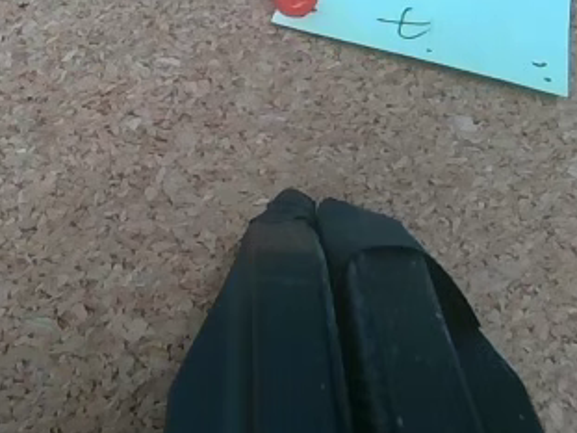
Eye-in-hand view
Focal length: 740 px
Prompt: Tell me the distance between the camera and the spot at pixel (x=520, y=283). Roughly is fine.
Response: approx. 0.11 m

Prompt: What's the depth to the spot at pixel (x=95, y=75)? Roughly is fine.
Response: approx. 0.11 m

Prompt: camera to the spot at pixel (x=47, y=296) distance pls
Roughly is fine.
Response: approx. 0.10 m

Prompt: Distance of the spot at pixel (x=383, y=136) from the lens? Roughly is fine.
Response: approx. 0.12 m

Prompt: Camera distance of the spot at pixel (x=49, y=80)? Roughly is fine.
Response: approx. 0.11 m

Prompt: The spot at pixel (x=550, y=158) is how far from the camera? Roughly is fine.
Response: approx. 0.12 m

